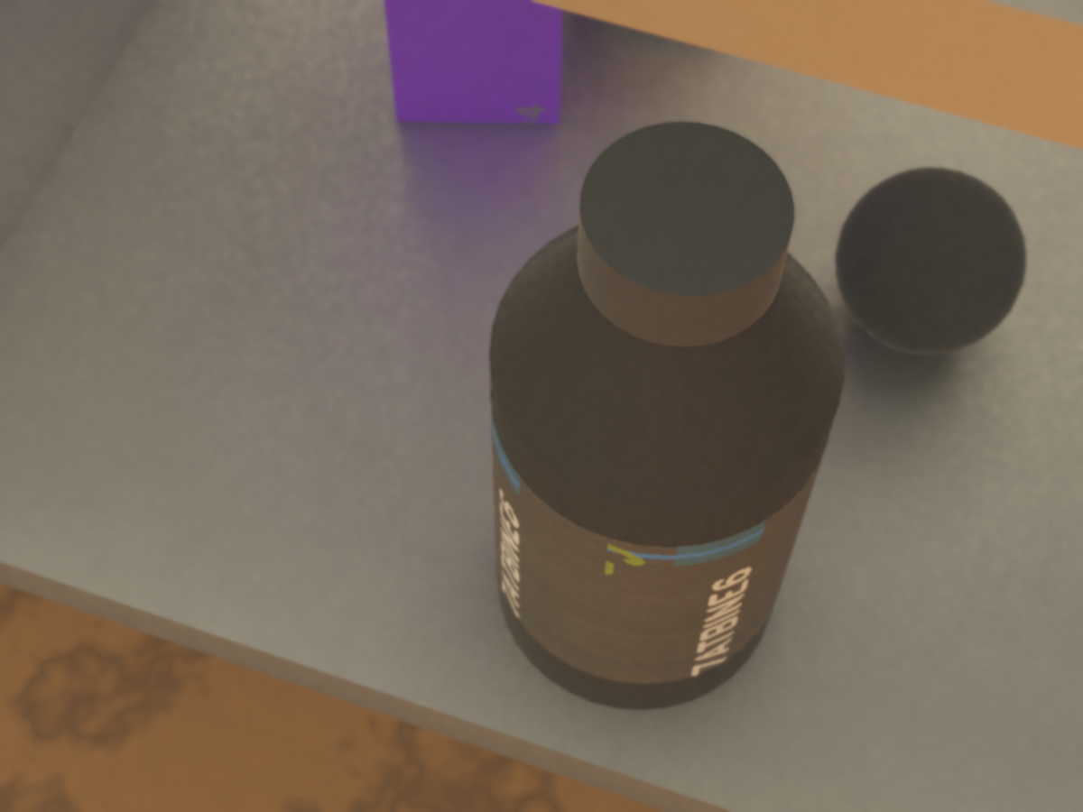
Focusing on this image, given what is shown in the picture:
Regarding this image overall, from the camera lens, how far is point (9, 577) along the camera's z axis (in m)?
0.36

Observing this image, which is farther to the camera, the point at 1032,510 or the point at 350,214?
the point at 350,214

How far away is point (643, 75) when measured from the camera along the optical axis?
16.37 inches

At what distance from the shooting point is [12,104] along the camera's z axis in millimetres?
374

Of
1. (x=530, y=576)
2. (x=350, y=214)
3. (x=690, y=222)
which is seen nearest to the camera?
(x=690, y=222)

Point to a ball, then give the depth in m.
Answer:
(930,261), 0.346 m

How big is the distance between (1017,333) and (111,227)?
0.674 ft

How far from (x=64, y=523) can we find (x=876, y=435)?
17.2cm

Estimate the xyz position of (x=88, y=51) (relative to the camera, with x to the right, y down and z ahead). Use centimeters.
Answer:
(-10.6, -8.3, 40.1)

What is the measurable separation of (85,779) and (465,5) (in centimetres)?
18.0

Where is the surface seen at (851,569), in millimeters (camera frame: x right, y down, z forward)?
(64, 34, 352)

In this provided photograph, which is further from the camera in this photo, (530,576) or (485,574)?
(485,574)

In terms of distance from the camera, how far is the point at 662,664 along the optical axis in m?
0.32

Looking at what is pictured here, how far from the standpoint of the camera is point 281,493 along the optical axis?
359mm

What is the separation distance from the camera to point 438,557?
13.88 inches

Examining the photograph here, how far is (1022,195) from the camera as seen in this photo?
0.40 m

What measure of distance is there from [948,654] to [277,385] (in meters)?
0.15

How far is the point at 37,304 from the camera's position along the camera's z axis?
1.253 ft
